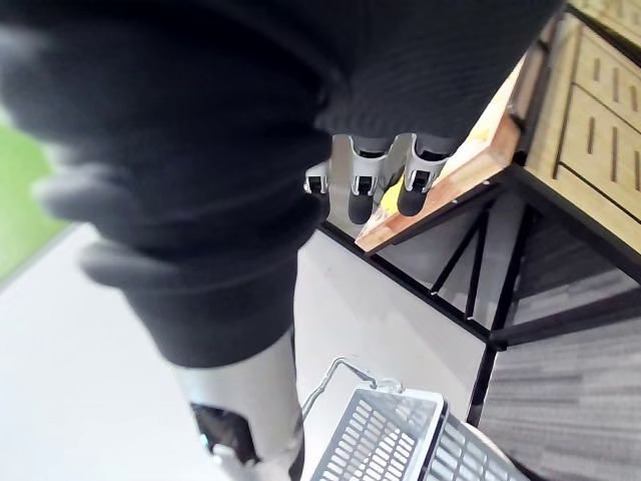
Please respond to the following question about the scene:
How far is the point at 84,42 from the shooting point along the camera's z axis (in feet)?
0.125

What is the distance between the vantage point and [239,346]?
7.3 centimetres

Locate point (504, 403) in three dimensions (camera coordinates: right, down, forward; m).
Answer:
(0.578, 0.455, 0.909)

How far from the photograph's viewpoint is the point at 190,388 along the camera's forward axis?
0.081m

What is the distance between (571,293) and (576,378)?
0.264 m

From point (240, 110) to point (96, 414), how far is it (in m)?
0.903

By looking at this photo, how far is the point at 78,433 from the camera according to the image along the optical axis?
0.676m

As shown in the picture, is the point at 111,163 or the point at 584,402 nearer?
the point at 111,163

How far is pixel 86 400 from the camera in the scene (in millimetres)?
702

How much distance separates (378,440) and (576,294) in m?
0.729

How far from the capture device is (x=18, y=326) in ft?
2.357

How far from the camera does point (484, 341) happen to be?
107.3 centimetres

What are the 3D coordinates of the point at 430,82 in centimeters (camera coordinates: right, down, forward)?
(2.6, -3.8, 6.8)

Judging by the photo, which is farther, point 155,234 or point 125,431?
point 125,431

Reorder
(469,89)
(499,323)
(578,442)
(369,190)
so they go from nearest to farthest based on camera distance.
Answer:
(469,89) → (369,190) → (578,442) → (499,323)

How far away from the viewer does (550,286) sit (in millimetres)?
988

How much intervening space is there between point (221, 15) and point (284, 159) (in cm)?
2.3

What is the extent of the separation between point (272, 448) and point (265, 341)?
0.129 ft

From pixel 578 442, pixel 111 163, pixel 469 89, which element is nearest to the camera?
pixel 111 163

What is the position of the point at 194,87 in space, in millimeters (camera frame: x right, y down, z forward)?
(-17, -24, 45)

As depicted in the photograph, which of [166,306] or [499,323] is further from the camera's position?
[499,323]

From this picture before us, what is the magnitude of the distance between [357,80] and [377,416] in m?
0.763

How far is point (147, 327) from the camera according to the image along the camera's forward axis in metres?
0.072
